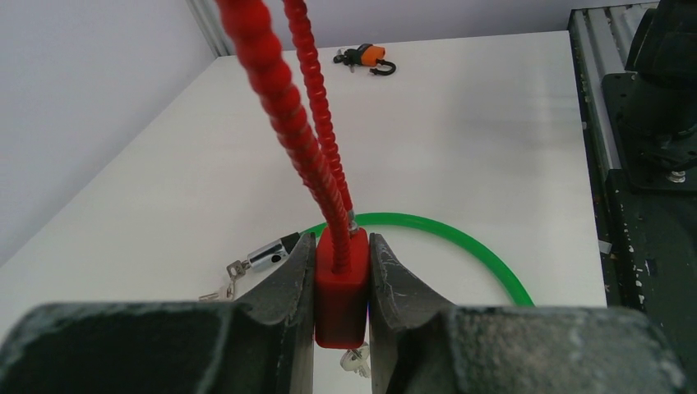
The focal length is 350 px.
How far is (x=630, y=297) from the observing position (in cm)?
28.0

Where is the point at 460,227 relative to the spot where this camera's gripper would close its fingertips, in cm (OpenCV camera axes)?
(11.3, 1.2, 20.6)

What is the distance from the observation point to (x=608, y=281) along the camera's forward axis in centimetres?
29.9

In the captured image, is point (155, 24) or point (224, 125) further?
point (155, 24)

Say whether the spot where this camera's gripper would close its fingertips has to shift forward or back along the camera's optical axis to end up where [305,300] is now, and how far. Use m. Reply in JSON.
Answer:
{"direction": "back", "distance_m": 0.070}

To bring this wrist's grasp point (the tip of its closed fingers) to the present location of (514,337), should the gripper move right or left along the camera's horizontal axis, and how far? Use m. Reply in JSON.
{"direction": "right", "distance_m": 0.018}

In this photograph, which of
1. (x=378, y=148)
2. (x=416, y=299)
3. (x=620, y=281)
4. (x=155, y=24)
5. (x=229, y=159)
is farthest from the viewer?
(x=155, y=24)

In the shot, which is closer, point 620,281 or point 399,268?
point 399,268

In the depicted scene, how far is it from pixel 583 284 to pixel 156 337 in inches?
13.36

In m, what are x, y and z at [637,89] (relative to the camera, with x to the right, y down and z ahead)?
(0.288, -0.109, 0.352)

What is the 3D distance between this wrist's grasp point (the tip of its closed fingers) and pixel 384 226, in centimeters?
23.0

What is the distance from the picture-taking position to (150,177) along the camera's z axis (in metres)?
0.539

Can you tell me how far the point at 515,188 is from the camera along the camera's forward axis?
0.373 m

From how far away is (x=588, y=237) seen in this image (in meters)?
0.318

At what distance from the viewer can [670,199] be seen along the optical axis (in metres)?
0.323

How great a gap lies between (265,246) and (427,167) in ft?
0.682

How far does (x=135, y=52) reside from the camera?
639 millimetres

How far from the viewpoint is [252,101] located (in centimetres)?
63.0

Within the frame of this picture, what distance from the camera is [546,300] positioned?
11.40 inches

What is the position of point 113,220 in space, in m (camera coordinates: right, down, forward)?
(-0.332, 0.031, 0.489)

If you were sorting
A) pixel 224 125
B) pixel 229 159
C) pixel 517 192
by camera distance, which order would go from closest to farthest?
pixel 517 192
pixel 229 159
pixel 224 125

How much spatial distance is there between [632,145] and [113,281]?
23.33 inches

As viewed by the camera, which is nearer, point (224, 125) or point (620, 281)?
point (620, 281)

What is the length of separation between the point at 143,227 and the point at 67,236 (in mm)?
121

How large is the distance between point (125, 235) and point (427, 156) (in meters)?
0.405

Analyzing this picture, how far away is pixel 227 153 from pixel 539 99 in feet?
1.467

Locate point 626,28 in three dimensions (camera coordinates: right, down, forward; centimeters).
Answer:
(40.8, -25.1, 51.7)
